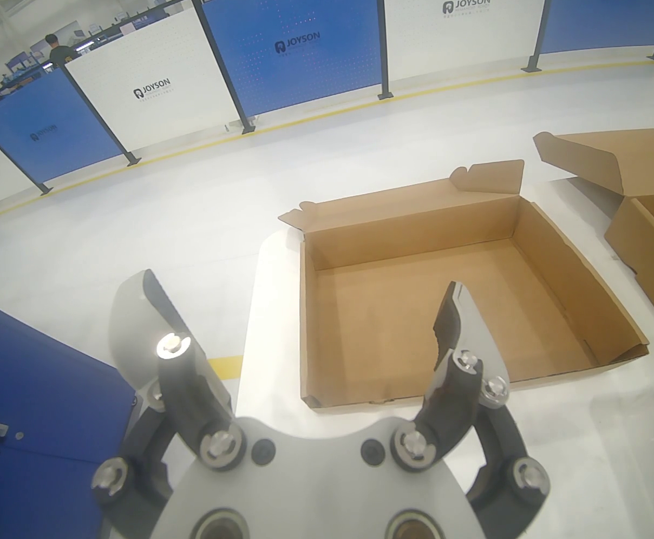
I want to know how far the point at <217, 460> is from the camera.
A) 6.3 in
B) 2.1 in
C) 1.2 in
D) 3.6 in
B

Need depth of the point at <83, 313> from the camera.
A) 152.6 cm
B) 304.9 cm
A

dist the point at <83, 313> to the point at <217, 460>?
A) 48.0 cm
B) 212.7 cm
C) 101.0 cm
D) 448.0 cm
B

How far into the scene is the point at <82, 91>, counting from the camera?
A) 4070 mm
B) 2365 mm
B

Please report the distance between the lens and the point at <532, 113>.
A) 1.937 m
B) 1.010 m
A

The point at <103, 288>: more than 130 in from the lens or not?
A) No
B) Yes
A

